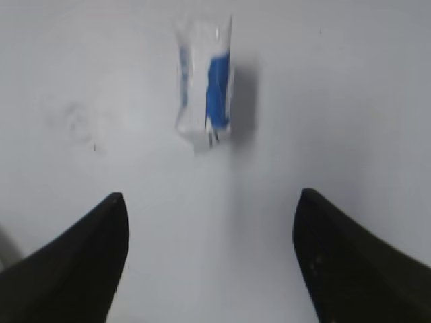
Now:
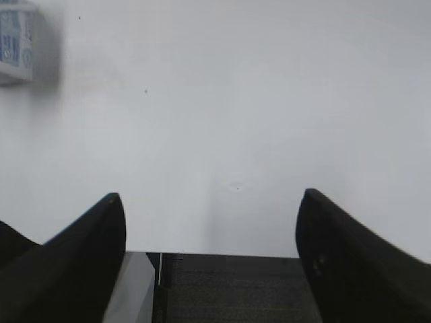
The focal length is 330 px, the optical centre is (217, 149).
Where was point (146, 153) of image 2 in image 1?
out of view
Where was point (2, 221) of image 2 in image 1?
out of view
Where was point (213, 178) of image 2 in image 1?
out of view
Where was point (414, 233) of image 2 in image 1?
out of view
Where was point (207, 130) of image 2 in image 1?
out of view
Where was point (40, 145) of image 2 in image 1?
out of view
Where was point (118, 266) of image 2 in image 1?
on the gripper
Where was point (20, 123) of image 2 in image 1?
out of view
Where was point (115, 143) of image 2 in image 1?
out of view
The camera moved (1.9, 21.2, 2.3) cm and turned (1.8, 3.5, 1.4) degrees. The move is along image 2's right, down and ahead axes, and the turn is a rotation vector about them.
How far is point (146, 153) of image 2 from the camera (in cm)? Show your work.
Same point in image 1: out of view, so can't triangulate
Depth ≈ 27.6 cm
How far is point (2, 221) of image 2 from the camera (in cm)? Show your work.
Same point in image 1: out of view, so can't triangulate
Depth ≈ 27.4 cm
